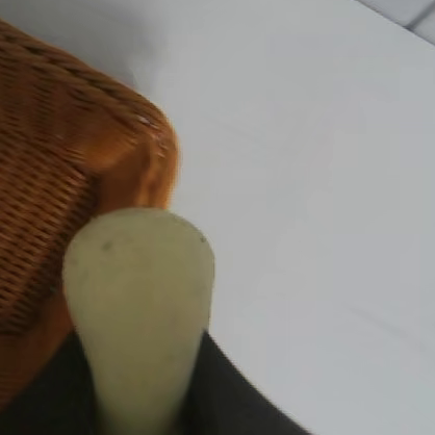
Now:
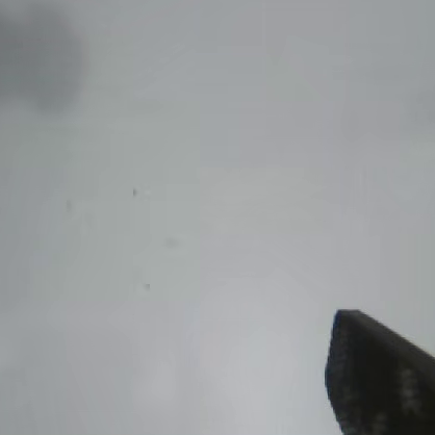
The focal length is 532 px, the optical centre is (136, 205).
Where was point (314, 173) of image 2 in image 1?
out of view
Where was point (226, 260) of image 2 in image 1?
out of view
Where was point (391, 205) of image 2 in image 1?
out of view
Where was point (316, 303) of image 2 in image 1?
out of view
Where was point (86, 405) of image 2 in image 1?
out of view
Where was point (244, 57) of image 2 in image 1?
out of view
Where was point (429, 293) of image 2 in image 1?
out of view
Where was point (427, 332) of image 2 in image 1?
out of view
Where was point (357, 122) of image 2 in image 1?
out of view
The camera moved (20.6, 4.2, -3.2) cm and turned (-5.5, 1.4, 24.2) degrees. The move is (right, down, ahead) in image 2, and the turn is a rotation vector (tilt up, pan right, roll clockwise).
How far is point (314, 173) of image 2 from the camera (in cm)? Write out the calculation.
Match in image 1: out of view, so can't triangulate
Depth by eye ≈ 35.7 cm
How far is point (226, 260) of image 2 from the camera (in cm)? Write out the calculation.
Match in image 1: out of view, so can't triangulate
Depth by eye ≈ 35.8 cm
